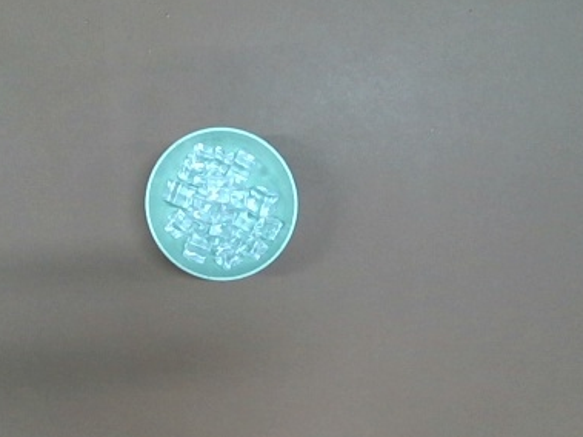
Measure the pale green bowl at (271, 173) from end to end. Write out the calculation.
True size: about 13.6 cm
Endpoints: (167, 149), (276, 258)
Apparent size = sqrt((276 - 167)^2 + (258 - 149)^2) = 154 px
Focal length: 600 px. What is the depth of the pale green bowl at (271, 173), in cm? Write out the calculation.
Distance = focal length * true size / apparent size = 600 * 13.6 / 154 = 53.0 cm
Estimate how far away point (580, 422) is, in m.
0.62
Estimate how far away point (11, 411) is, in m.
0.62
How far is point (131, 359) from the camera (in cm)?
60.8
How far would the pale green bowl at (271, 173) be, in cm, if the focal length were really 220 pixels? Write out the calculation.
Distance = focal length * true size / apparent size = 220 * 13.6 / 154 = 19.4 cm
